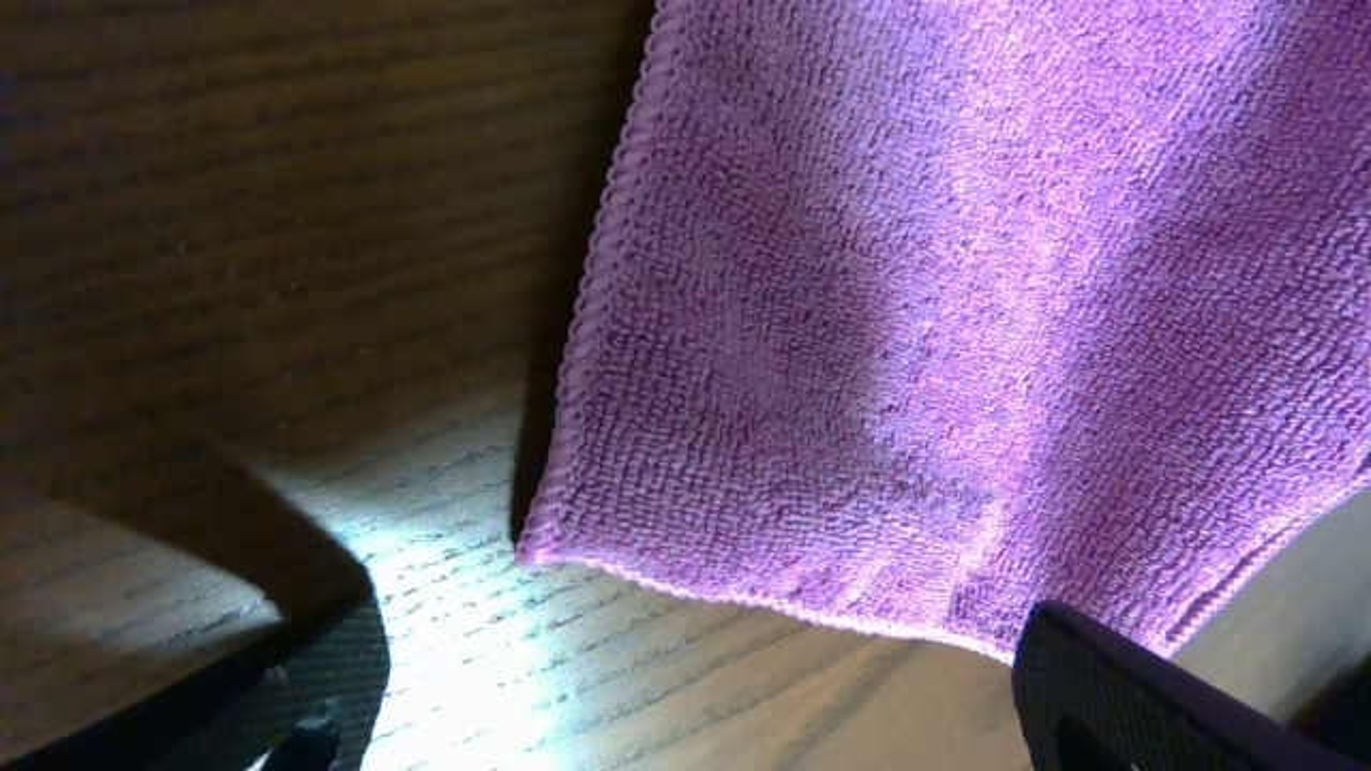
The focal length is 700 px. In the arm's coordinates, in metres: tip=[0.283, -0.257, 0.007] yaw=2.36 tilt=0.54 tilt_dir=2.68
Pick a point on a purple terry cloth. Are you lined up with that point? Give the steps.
Purple terry cloth: at (969, 365)
Going straight down, the gripper lands at: (637, 580)
Offset right in the picture: about 0.071 m
Offset up in the picture: about 0.025 m
Picture right, in the arm's axes = (cos(yaw), sin(yaw)) = (cos(2.36), sin(2.36)) = (-0.710, 0.704)
Picture up, in the arm's axes = (-sin(yaw), cos(yaw)) = (-0.704, -0.710)
Move = offset right * picture right + offset up * picture up = 0.071 * (-0.710, 0.704) + 0.025 * (-0.704, -0.710) = (-0.068, 0.032) m
New position = tip + move = (0.283, -0.257) + (-0.068, 0.032) = (0.215, -0.225) m
Length of the move = sqrt((-0.068)^2 + 0.032^2) = 0.075 m
Lined up (within 0.02 m)? 0.075 >= 0.02, so no
